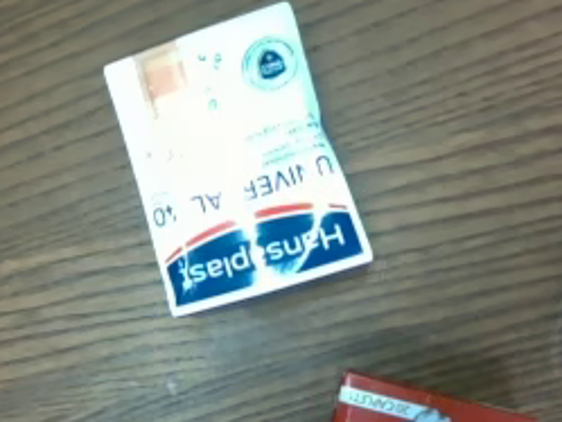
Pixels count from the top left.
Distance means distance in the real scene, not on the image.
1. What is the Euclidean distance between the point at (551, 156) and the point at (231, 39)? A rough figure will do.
Straight line: 0.14 metres.
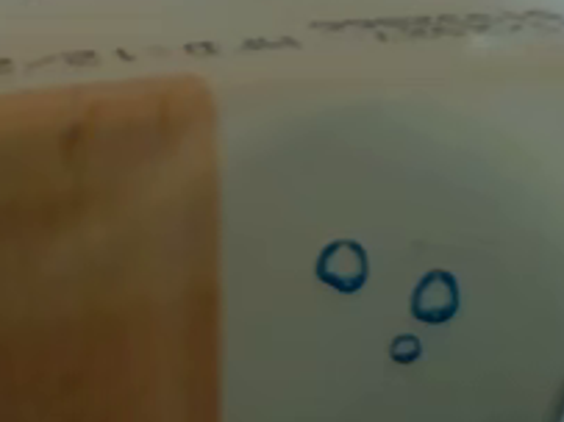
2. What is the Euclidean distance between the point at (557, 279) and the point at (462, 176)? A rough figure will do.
Straight line: 0.01 metres.
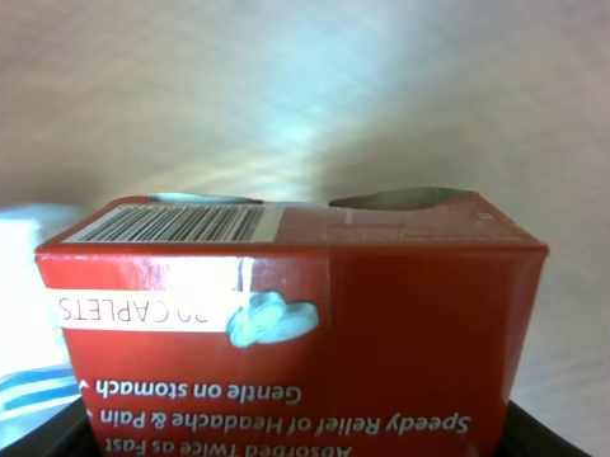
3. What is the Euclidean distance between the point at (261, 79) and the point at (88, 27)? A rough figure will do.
Straight line: 0.10 metres.
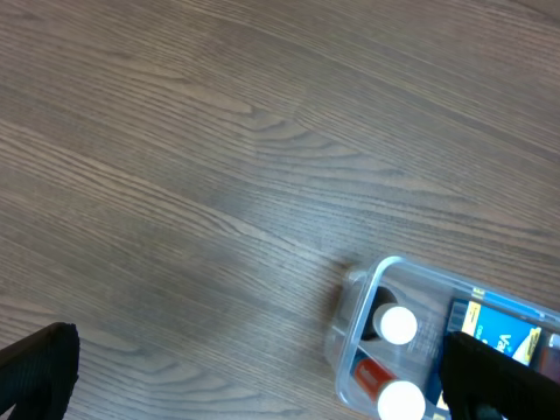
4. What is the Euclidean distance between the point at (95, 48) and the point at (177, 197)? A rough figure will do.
Straight line: 0.19 metres.
